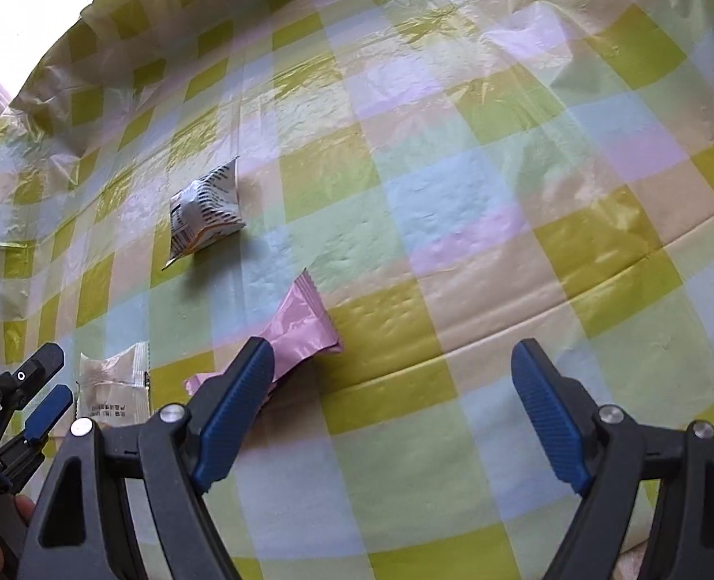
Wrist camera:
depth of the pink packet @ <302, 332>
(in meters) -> about 0.139 m
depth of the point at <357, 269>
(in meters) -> about 0.165 m
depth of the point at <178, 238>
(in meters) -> about 0.185 m
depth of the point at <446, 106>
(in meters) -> about 0.183 m
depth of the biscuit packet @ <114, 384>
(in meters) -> about 0.197 m
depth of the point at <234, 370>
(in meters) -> about 0.095 m
